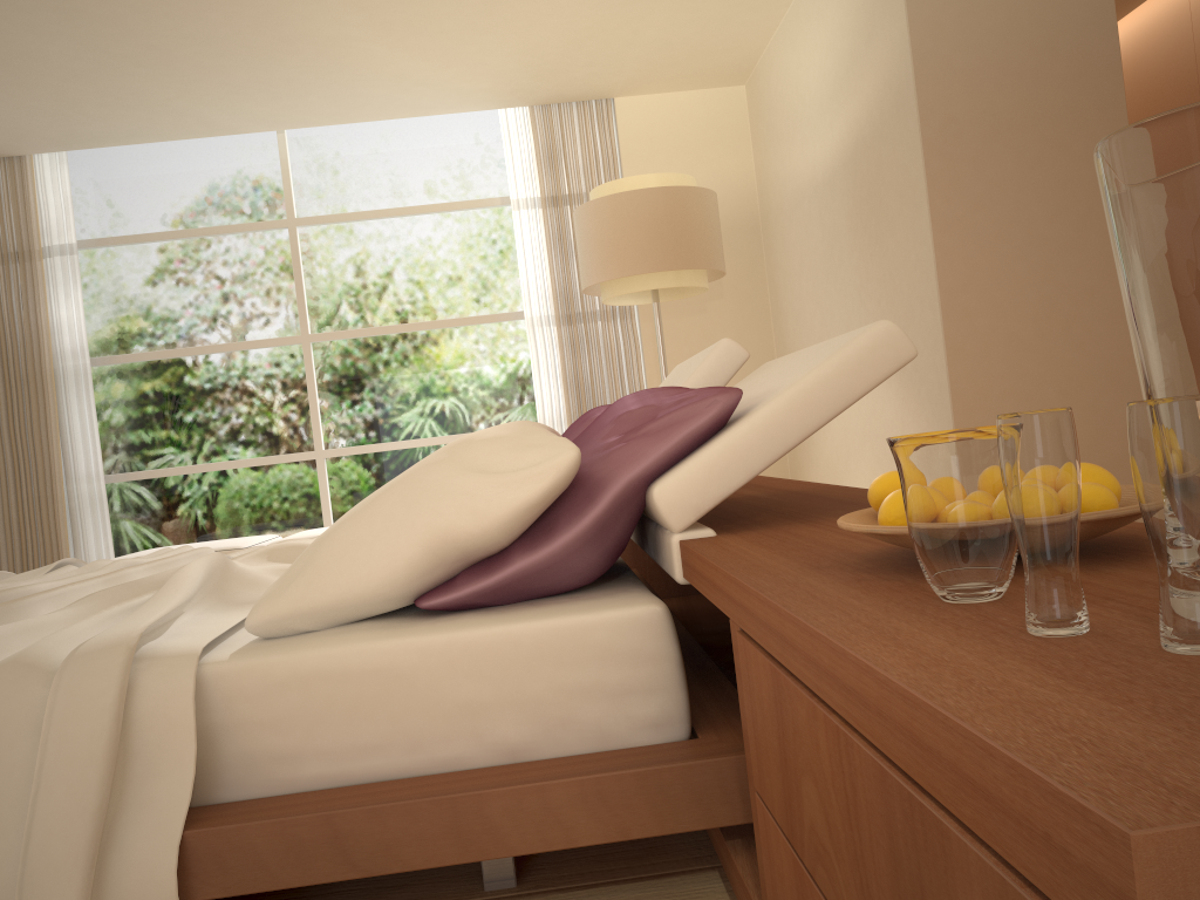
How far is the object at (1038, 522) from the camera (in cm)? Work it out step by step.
Opposite edges: (1036, 410), (1058, 635)
Physical span ≈ 15.7 cm
Span in the image = sqrt((1058 - 1036)^2 + (635 - 410)^2) = 226 px
Focal length ≈ 1040 px
Distance from the camera = focal length * physical span / span in the image = 1040 * 15.7 / 226 = 72.2 cm
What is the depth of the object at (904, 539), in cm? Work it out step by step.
Opposite edges: (838, 525), (1140, 516)
Physical span ≈ 32.1 cm
Span in the image = sqrt((1140 - 838)^2 + (525 - 516)^2) = 302 px
Distance from the camera = focal length * physical span / span in the image = 1040 * 32.1 / 302 = 110.5 cm
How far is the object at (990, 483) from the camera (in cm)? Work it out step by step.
Opposite edges: (868, 496), (1117, 480)
Physical span ≈ 26.9 cm
Span in the image = sqrt((1117 - 868)^2 + (496 - 480)^2) = 250 px
Distance from the camera = focal length * physical span / span in the image = 1040 * 26.9 / 250 = 111.9 cm
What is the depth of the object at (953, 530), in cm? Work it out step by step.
Opposite edges: (941, 431), (972, 603)
Physical span ≈ 14.7 cm
Span in the image = sqrt((972 - 941)^2 + (603 - 431)^2) = 175 px
Distance from the camera = focal length * physical span / span in the image = 1040 * 14.7 / 175 = 87.4 cm
